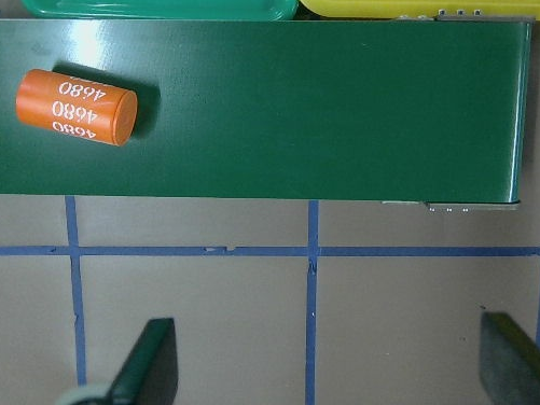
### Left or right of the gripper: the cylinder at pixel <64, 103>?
Going by the photo, left.

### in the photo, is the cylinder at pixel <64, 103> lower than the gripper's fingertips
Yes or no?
No.

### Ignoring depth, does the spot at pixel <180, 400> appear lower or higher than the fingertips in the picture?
The spot at pixel <180, 400> is lower in the picture.

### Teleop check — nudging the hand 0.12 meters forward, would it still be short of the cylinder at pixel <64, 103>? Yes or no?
yes

